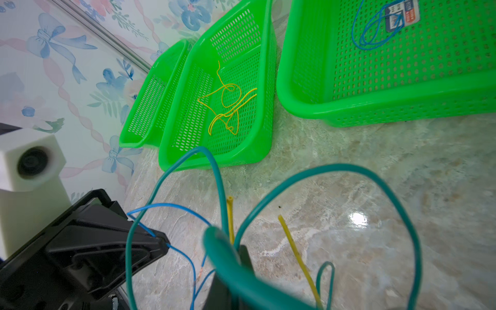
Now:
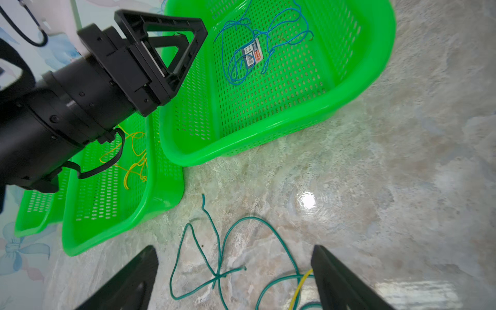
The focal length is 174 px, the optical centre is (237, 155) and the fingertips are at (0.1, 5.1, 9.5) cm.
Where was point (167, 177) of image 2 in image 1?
[264, 129]
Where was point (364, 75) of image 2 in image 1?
out of view
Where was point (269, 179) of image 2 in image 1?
[388, 164]
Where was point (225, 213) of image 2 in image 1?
[314, 184]
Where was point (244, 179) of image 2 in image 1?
[350, 156]
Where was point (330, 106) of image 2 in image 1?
out of view
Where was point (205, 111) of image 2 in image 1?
[318, 74]
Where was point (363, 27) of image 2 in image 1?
out of view
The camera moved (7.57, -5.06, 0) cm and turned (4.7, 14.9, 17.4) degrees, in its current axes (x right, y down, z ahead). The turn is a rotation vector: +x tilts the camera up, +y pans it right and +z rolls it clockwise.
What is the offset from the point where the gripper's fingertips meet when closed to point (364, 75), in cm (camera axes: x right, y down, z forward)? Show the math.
Same point in image 1: out of view, so can't triangulate
Depth by eye ≈ 13.6 cm
Right of the camera ≈ 10.1 cm
Down from the camera ≈ -5.8 cm
From the fingertips = (right, down, depth) − fingertips = (10.1, -5.8, 13.6) − (0.1, 5.1, 9.5) = (10.0, -10.9, 4.1) cm
Between the fingers? no
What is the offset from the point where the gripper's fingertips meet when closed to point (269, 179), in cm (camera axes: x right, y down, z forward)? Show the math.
Same point in image 1: (388, 164)
Lens distortion: small
Corrected for the turn = (388, 164) rotated by (-4.7, -14.9, -17.4) degrees = (321, 143)
Parallax in x = 321 − 269 = 52 px
Pixels from centre = 321 − 237 = 84 px
Depth = (focal length × move right − pixels from centre × move ahead) ÷ parallax = (174 × 7.57 − 84 × 0) ÷ 52 = (1317.18 − 0) ÷ 52 = 1317.18 ÷ 52 = 25.3 cm
Right of the camera = (x − centre x) × depth ÷ focal length = (269 − 237) × 25.3 ÷ 174 = 4.7 cm
Down from the camera = (y − centre y) × depth ÷ focal length = (179 − 155) × 25.3 ÷ 174 = 3.5 cm
From the fingertips = (right, down, depth) − fingertips = (4.7, 3.5, 25.3) − (0.1, 5.1, 9.5) = (4.6, -1.6, 15.8) cm
Between the fingers? no
